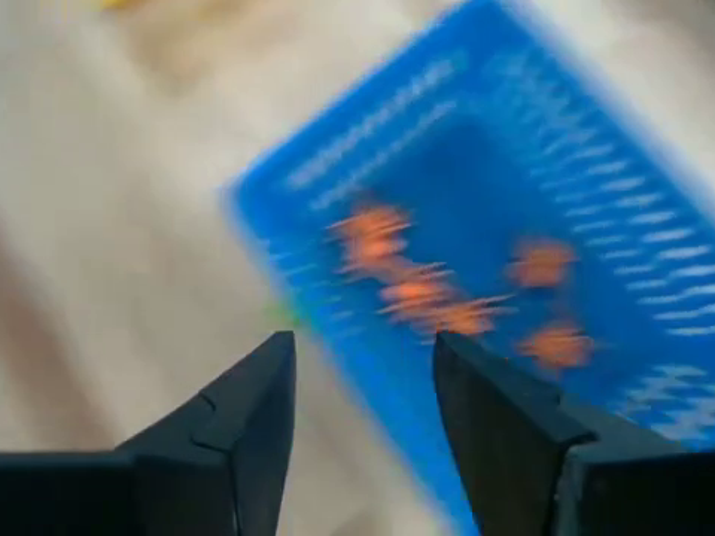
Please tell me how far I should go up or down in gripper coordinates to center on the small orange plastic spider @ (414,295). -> Down: 2.5 cm.
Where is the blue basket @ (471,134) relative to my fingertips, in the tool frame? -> Right: 5.0 cm; up: 3.7 cm; forward: 11.4 cm.
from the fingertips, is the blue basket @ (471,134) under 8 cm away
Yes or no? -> No.
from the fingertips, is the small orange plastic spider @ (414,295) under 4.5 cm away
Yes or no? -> No.
